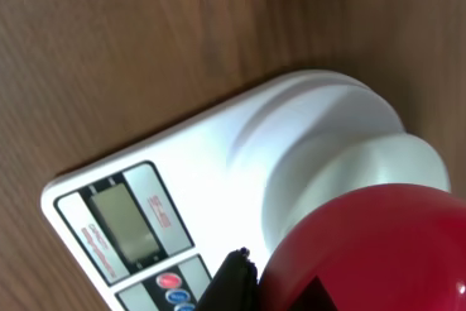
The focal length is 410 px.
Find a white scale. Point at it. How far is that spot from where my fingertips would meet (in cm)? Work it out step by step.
Where the fingertips would meet: at (265, 277), depth ≈ 9.5 cm
White scale: at (206, 192), depth ≈ 24.4 cm
Forward = object depth - fingertip depth = 24.4 - 9.5 = 14.9 cm
Right of the fingertips ≈ -3.7 cm
Down from the fingertips ≈ 0.2 cm
Total distance = sqrt(forward^2 + right^2 + down^2) = sqrt(14.9^2 + (-3.7)^2 + 0.2^2) = 15.4 cm
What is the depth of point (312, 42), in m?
0.272
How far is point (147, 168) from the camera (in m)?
0.225
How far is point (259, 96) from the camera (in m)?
0.243
